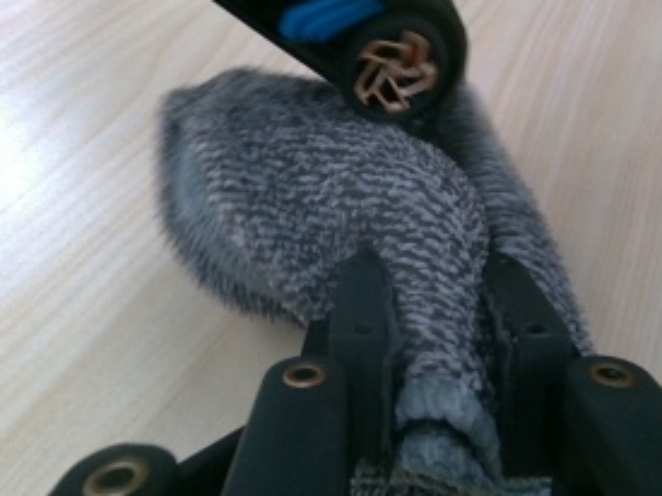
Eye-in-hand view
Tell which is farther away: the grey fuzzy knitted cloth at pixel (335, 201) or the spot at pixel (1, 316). The spot at pixel (1, 316)
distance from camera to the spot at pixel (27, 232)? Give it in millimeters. ~184 mm
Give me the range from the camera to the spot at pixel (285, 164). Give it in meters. ~0.090 m
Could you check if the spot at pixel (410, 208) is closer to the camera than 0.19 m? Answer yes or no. Yes
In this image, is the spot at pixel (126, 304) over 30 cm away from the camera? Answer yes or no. No
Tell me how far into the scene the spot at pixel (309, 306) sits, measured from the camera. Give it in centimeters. ~9.4 cm
